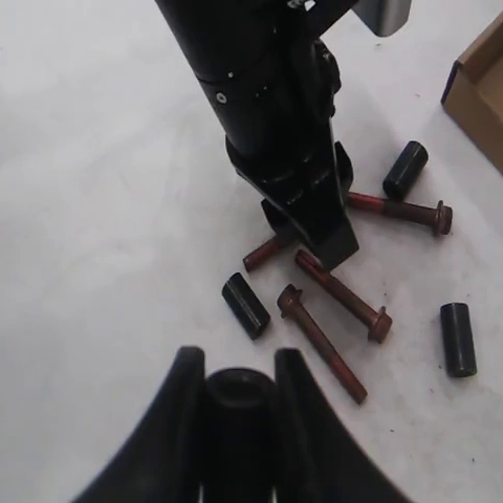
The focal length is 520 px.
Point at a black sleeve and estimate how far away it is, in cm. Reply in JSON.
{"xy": [237, 420], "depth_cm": 9.7}
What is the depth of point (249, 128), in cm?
22.3
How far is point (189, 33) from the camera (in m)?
0.193
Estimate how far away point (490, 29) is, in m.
0.327
